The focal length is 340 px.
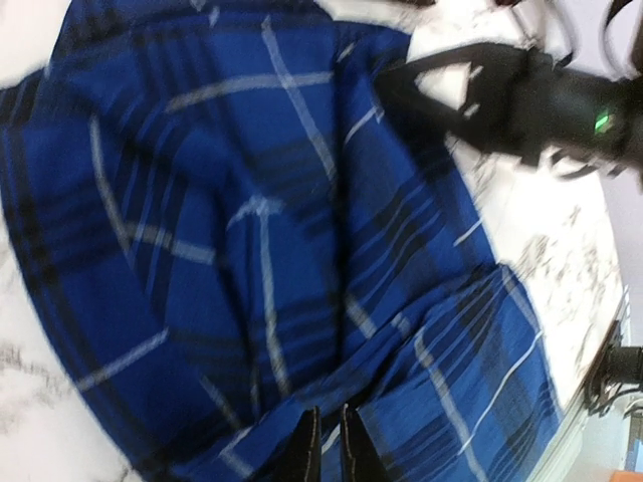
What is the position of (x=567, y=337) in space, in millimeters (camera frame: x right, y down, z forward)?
(284, 107, 324)

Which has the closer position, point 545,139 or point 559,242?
point 545,139

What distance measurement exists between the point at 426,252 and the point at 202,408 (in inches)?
5.90

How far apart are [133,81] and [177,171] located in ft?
0.165

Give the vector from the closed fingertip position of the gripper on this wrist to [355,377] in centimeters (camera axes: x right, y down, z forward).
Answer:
(1.2, 0.6, 5.5)

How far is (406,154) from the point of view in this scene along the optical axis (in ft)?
0.632

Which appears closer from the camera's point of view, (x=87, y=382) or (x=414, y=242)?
(x=87, y=382)

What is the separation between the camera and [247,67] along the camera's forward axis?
159 mm

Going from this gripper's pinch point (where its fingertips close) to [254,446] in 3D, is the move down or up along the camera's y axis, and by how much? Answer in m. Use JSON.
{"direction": "down", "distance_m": 0.023}

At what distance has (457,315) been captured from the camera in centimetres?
19.2

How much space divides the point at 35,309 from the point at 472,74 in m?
0.236

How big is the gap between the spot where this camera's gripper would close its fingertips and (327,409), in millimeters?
45

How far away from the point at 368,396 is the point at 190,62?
18.2 centimetres

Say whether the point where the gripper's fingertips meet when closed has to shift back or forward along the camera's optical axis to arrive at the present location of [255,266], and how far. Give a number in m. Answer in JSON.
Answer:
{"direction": "forward", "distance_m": 0.042}

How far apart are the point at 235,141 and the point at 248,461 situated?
14.1 cm

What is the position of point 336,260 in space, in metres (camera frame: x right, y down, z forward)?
(0.004, 0.007, 0.176)

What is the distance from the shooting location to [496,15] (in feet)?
1.231

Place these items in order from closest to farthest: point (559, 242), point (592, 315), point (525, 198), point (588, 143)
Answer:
point (588, 143) < point (525, 198) < point (559, 242) < point (592, 315)

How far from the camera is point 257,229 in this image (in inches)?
5.28

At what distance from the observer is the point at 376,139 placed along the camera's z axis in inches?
7.04

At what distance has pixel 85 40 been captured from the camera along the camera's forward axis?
0.112 meters

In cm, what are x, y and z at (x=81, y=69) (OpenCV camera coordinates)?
(-11.4, -8.2, 11.4)

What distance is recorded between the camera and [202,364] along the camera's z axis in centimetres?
14.0

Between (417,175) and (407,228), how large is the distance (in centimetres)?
3.4

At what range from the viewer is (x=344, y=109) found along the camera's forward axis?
0.186 m

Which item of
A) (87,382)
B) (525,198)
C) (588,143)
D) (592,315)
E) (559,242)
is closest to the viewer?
(87,382)
